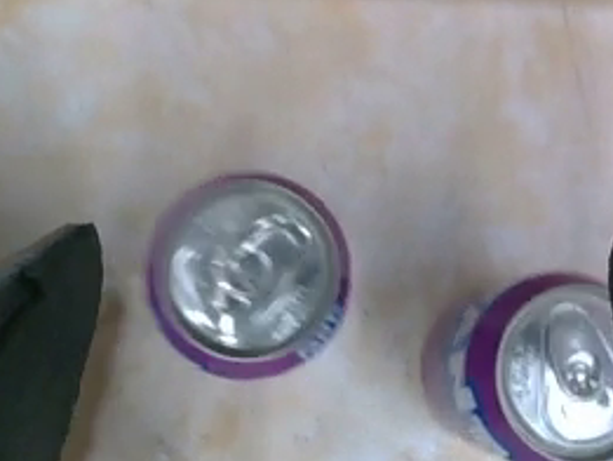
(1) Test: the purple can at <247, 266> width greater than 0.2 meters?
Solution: nope
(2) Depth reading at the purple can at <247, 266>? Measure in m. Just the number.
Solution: 0.280
